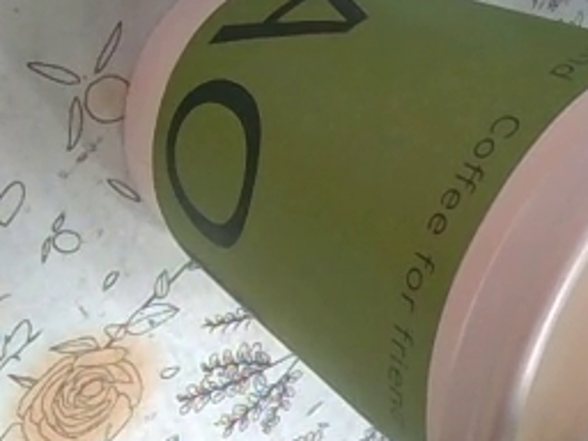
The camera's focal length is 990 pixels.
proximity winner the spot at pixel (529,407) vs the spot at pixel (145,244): spot at pixel (529,407)
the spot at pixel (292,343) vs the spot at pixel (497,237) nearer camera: spot at pixel (497,237)
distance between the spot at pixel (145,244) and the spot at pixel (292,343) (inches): 2
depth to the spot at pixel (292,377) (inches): 10
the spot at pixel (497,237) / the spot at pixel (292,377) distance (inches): 6
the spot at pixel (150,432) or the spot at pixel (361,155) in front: spot at pixel (361,155)
